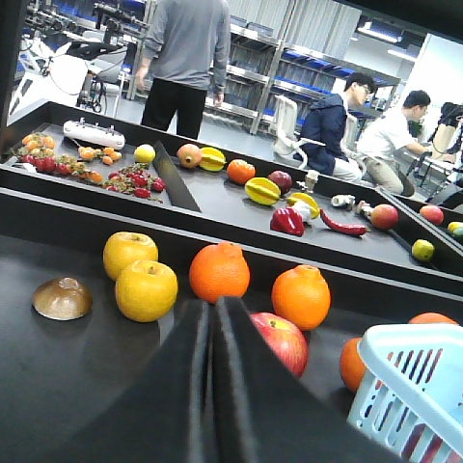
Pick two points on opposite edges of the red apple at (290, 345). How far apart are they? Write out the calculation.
Real span: about 7.7 cm
Endpoints: (265, 312), (306, 366)
Span in pixels = sqrt((306 - 265)^2 + (366 - 312)^2) = 68 px
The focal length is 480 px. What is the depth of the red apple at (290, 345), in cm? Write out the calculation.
Depth = focal length * real span / span in pixels = 480 * 7.7 / 68 = 54.4 cm
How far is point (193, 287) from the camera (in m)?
0.73
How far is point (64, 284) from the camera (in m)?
0.62
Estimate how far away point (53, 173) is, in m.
1.07
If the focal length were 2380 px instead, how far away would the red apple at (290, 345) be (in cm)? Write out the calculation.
Depth = focal length * real span / span in pixels = 2380 * 7.7 / 68 = 269.5 cm
